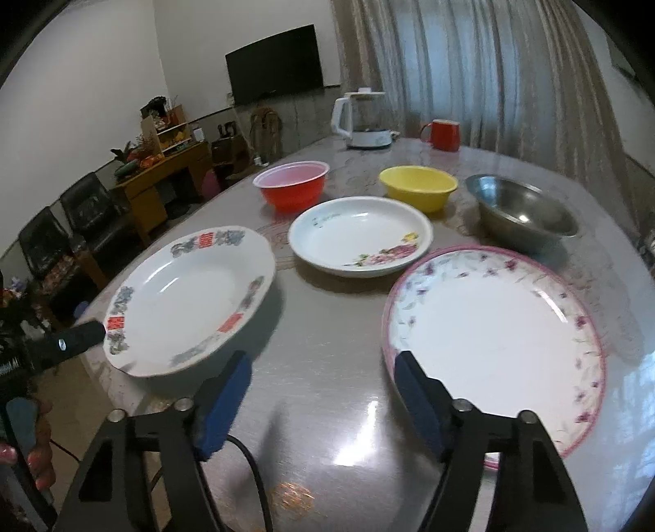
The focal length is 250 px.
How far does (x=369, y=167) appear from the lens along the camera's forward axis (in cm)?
49.2

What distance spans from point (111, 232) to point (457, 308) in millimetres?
2710

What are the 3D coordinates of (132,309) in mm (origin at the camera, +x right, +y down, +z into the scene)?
(-206, 26, 218)

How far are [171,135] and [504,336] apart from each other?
11.419 feet

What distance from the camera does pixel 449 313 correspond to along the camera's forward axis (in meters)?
0.19

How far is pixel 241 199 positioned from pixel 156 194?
8.018 feet

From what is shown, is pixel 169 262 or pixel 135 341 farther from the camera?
pixel 169 262

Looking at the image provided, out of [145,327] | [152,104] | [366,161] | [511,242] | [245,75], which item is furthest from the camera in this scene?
[152,104]

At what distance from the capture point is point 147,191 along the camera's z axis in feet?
6.56

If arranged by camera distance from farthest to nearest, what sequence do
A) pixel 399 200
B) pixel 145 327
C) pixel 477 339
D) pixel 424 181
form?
1. pixel 424 181
2. pixel 399 200
3. pixel 145 327
4. pixel 477 339

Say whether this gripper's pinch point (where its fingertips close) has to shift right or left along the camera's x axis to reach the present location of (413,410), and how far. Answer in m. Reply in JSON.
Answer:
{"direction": "right", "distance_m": 0.034}

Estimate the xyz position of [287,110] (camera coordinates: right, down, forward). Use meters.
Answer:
(-0.312, -1.579, 1.863)

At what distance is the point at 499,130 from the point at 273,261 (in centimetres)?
188.0

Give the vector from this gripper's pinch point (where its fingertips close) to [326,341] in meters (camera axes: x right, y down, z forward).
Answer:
(0.002, 0.007, 0.065)

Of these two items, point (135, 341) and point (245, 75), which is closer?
point (135, 341)

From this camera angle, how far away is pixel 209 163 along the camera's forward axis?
2.54 m

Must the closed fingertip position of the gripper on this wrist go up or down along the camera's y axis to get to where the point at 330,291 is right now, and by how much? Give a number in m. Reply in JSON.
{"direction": "up", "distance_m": 0.031}

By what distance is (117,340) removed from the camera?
0.18m

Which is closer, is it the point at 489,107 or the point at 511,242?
the point at 511,242

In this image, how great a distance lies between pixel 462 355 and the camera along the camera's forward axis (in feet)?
0.53

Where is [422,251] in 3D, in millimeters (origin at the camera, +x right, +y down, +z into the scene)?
(92, -31, 217)

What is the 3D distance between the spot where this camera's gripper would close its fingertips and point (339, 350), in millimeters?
60

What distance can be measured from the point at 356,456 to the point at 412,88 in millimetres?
1968

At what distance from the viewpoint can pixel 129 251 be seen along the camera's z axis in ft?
6.61

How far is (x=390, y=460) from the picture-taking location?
122 millimetres

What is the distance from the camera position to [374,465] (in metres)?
0.12

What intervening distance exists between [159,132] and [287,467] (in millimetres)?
3337
